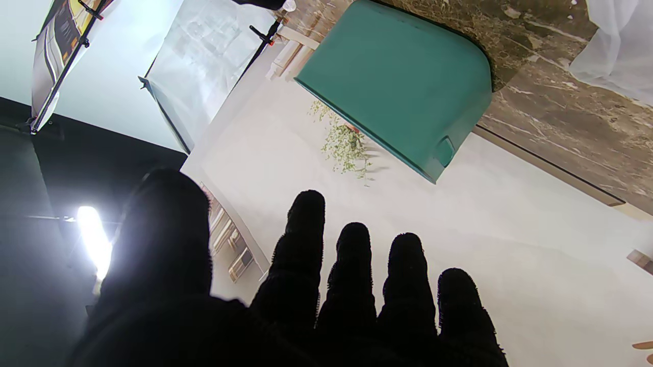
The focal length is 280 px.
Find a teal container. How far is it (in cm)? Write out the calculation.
Position in the image: (403, 86)
Edge pixels: (363, 132), (442, 24)
Size in the image = sqrt((442 - 363)**2 + (132 - 24)**2) = 134 px
True size ~ 14.7 cm
Depth = focal length * true size / size in the image = 280 * 14.7 / 134 = 30.7 cm
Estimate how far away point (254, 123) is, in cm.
110.2
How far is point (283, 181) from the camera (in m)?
0.928
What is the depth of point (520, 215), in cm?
53.9
